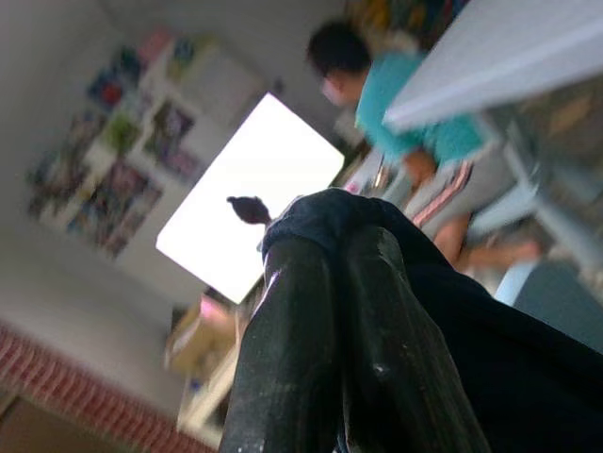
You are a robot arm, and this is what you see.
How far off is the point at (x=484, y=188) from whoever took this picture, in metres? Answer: I'd estimate 1.049 m.
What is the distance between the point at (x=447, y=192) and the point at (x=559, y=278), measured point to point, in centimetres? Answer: Straight line: 76.8 cm.
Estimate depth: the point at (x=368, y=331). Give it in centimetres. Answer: Estimated at 6.2 cm.
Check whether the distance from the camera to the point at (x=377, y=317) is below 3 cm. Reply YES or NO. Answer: NO
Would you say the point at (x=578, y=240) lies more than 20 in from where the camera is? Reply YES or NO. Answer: YES
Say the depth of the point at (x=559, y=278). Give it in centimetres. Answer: 37.3 cm or so.
